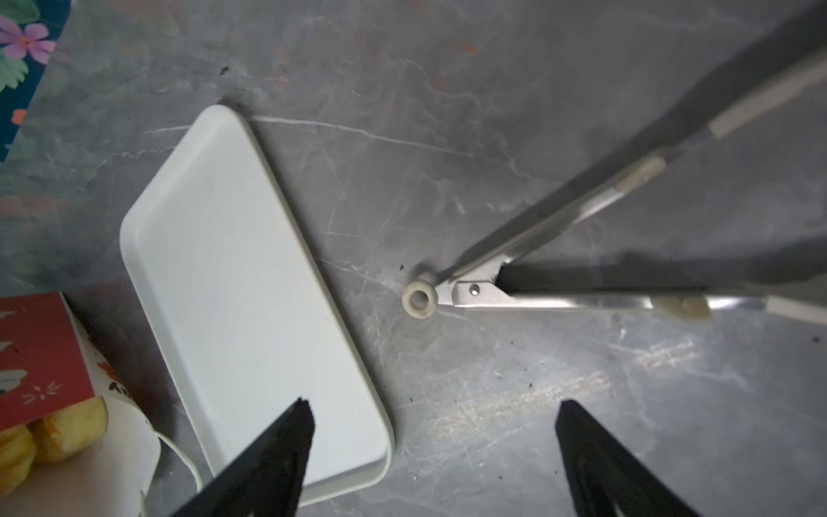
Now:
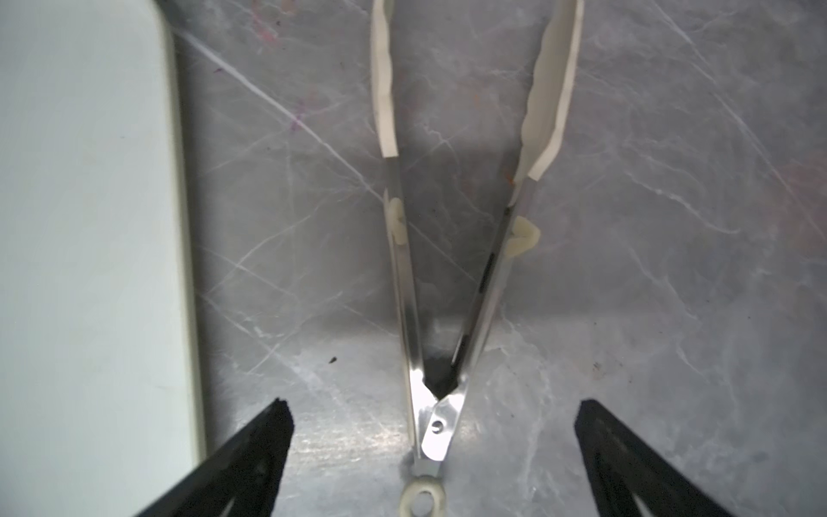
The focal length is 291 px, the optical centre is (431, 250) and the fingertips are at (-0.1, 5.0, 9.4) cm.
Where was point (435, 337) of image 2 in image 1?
[464, 218]
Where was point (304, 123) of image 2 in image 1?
[321, 121]
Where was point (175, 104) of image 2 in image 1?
[262, 158]
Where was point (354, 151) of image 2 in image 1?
[354, 117]
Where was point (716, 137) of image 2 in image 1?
out of view
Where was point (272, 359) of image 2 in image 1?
[368, 282]
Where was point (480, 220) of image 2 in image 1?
[460, 103]
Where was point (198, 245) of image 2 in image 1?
[305, 231]
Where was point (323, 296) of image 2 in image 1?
[378, 227]
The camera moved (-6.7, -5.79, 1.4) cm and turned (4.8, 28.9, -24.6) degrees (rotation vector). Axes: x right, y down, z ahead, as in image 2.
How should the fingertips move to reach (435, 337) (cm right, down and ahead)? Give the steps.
In image 1: (464, 218)
Lens distortion: small
With the camera's turn undone = (464, 218) rotated by (-4.8, -28.9, 24.6) degrees = (322, 226)
Shift in x = 322 - 435 = -113 px
Pixels from centre = 322 - 431 = -109 px
Depth = (focal length · move right - pixels from centre · move ahead) / shift = (291 · (-6.7) - (-109) · 1.4) / (-113) = (-1949.7 - (-152.6)) / (-113) = -1797.1 / (-113) = 15.9 cm
Right of the camera ≈ 0.2 cm
Down from the camera ≈ 4.5 cm
From the fingertips = (right, down, depth) - fingertips = (0.2, 4.5, 15.9) - (-0.1, 5.0, 9.4) = (0.3, -0.5, 6.5) cm
Would the fingertips close on that exact spot? no
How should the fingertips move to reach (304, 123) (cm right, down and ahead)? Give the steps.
In image 1: (321, 121)
Lens distortion: small
With the camera's turn undone = (321, 121) rotated by (-4.8, -28.9, 24.6) degrees = (203, 32)
Shift in x = 203 - 304 = -101 px
Pixels from centre = 203 - 431 = -228 px
Depth = (focal length · move right - pixels from centre · move ahead) / shift = (291 · (-6.7) - (-228) · 1.4) / (-101) = (-1949.7 - (-319.2)) / (-101) = -1630.5 / (-101) = 16.1 cm
Right of the camera ≈ -7.1 cm
Down from the camera ≈ -6.6 cm
From the fingertips = (right, down, depth) - fingertips = (-7.1, -6.6, 16.1) - (-0.1, 5.0, 9.4) = (-7.0, -11.6, 6.7) cm
Would the fingertips close on that exact spot? no
